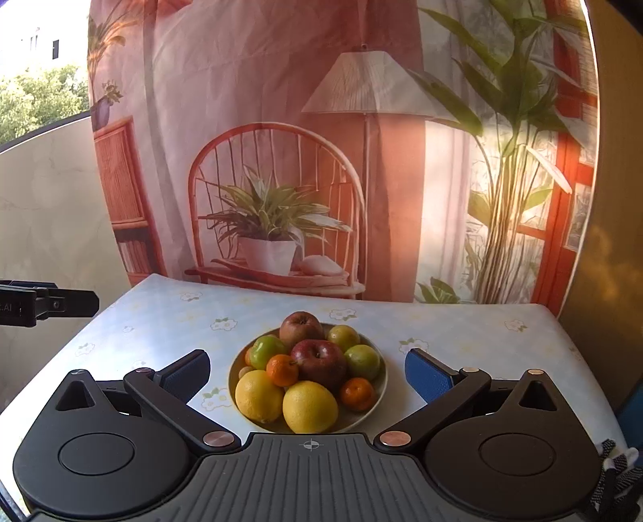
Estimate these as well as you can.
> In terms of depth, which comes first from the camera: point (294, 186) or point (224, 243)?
point (294, 186)
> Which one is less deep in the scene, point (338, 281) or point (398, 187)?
point (398, 187)
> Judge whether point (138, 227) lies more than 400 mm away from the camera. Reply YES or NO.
YES
